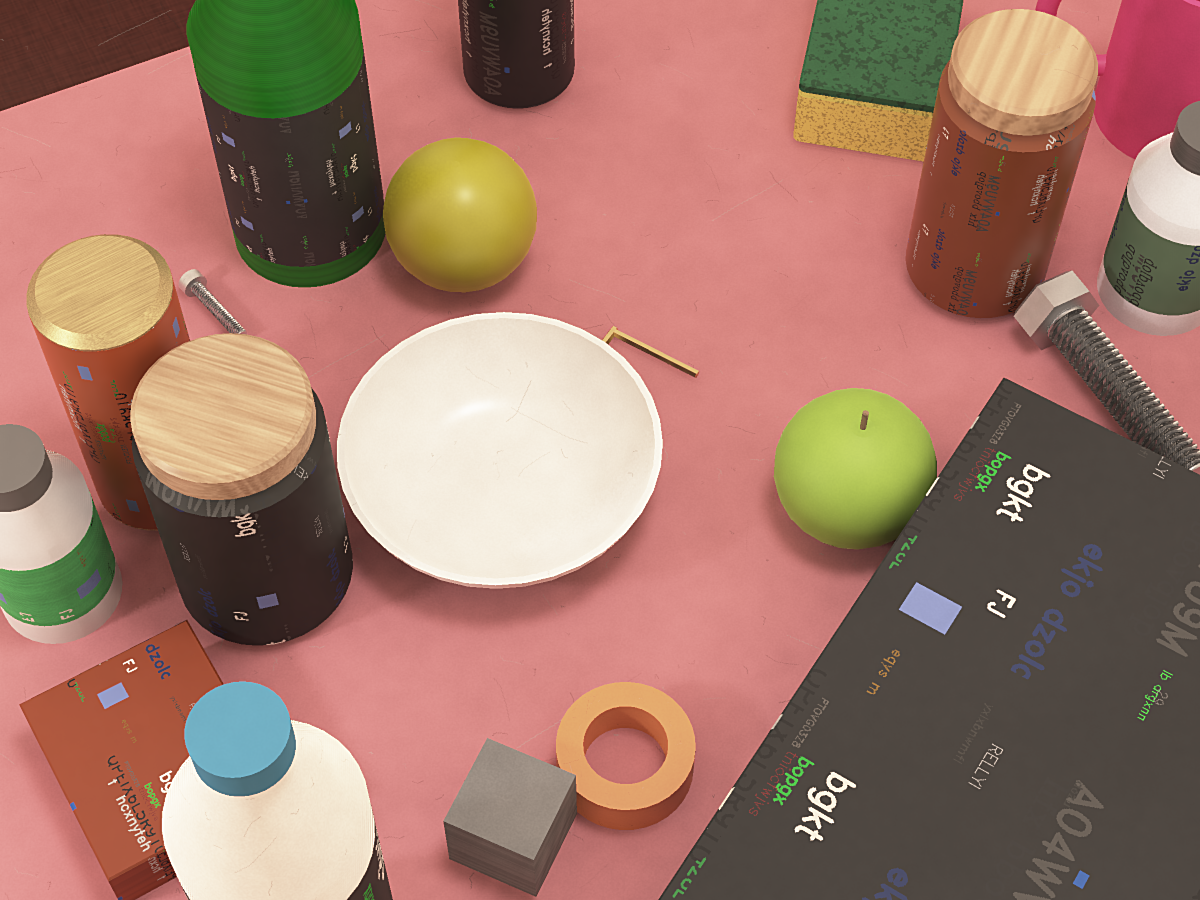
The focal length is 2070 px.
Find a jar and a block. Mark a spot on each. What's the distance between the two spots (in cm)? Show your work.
Jar: pixel (1000, 161), depth ≈ 81.9 cm
Block: pixel (511, 816), depth ≈ 74.5 cm
Difference across the image ≈ 31.0 cm
Depth difference = 81.9 - 74.5 = 7.4 cm
Straight-line distance = √(difference across the image² + depth difference²) = √(31.0² + 7.4²) = 31.9 cm
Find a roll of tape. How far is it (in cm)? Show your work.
Position in the image: (637, 715)
Edge pixels: (626, 682), (626, 829)
Span in pixels = 829 - 682 = 147 px
Actual span ≈ 5.6 cm
Distance = focal length · actual span / span in pixels = 2070 · 5.6 / 147 = 78.9 cm
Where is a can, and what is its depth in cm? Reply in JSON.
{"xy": [106, 350], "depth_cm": 74.3}
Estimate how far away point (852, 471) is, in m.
0.802
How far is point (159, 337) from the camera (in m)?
0.755
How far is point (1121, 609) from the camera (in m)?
0.772
